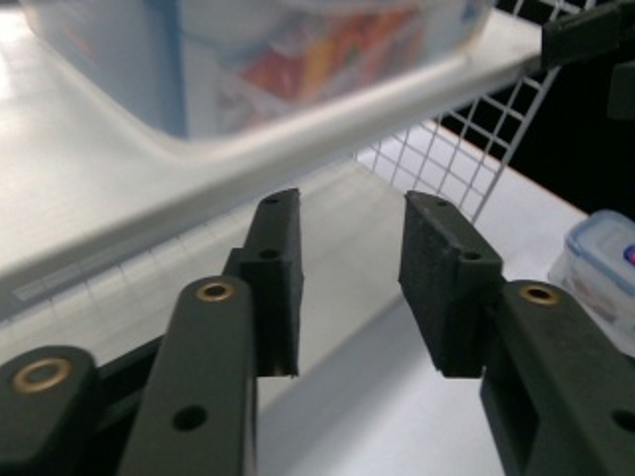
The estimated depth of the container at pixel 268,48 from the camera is 4.6 in.
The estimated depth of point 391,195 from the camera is 17.3 in.
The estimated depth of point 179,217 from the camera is 4.7 in.
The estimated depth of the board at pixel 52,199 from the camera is 4.3 in.
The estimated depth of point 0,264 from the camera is 3.7 in.
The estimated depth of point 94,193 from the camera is 4.5 in.
